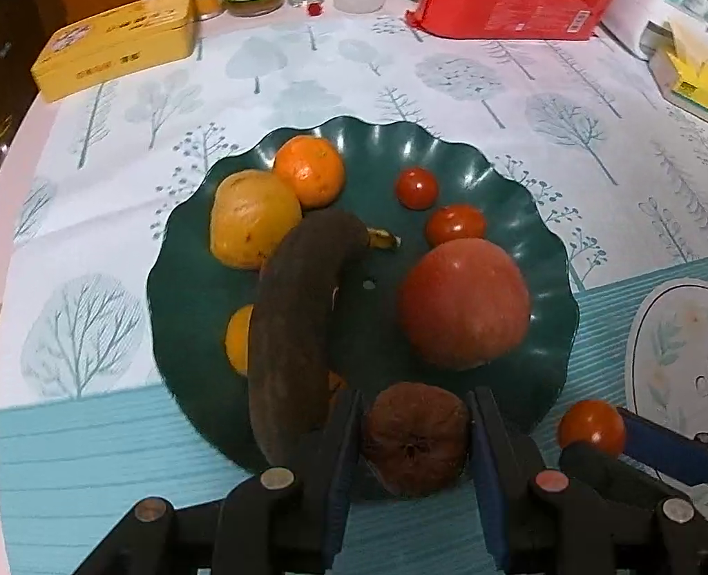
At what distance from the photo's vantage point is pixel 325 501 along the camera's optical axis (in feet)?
0.253

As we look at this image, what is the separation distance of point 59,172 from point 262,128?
0.612ft

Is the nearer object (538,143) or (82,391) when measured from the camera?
(82,391)

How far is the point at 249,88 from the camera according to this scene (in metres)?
0.343

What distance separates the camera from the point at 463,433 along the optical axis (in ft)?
0.340

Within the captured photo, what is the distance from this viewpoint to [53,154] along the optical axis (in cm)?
30.4

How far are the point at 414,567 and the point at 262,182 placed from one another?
21.1 cm

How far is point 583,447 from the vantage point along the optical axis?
0.433 feet

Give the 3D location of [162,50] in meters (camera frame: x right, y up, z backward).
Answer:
(-0.203, 0.239, -0.355)

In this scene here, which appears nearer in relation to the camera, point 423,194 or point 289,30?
point 423,194

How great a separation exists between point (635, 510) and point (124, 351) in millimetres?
250

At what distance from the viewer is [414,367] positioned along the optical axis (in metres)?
0.222

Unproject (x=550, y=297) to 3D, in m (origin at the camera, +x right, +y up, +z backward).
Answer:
(0.114, -0.005, -0.228)

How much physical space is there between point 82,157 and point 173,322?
0.688 feet

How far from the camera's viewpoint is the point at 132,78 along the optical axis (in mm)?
357

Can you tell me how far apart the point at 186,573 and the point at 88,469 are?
17.3cm

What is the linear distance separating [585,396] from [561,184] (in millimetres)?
174

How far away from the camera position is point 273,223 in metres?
0.218

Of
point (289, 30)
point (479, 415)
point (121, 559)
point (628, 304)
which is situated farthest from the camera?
point (289, 30)

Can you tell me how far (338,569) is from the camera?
0.173 meters

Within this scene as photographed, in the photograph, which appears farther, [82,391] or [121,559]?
[82,391]

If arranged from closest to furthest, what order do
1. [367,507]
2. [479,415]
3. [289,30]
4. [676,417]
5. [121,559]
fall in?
[121,559]
[479,415]
[367,507]
[676,417]
[289,30]

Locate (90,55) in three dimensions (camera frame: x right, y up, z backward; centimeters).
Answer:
(-28.0, 23.5, -32.7)
